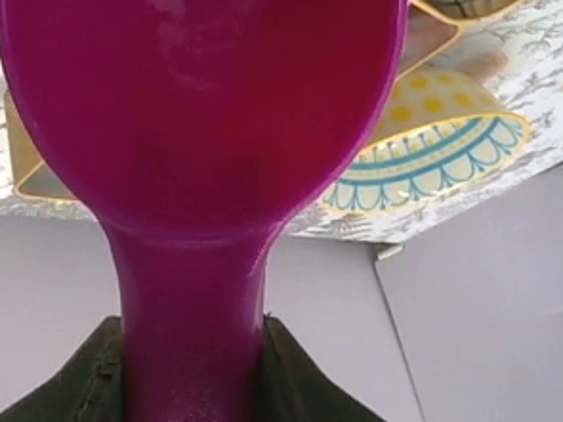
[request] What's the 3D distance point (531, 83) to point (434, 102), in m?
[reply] 0.140
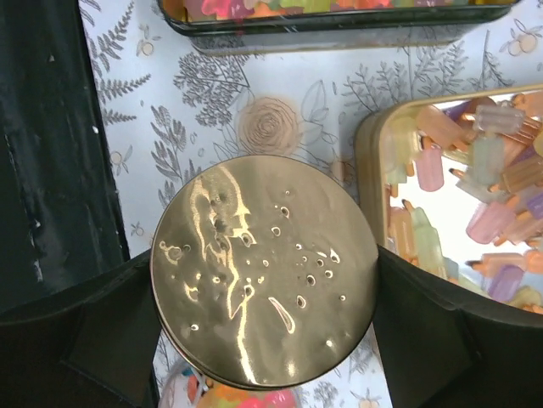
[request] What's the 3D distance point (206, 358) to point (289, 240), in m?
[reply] 0.047
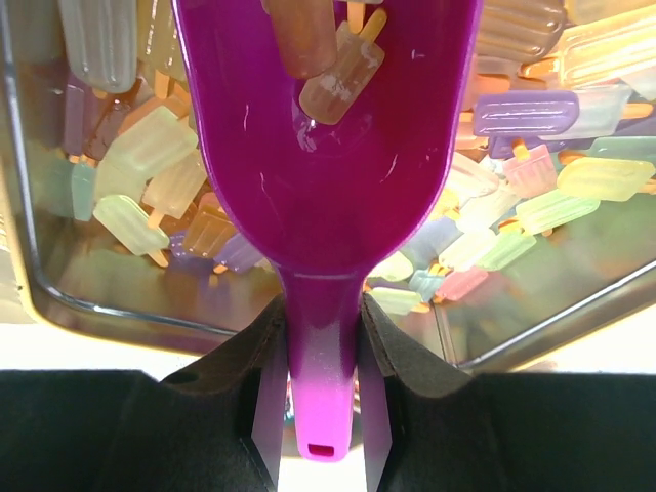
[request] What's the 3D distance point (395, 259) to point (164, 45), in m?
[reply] 0.128
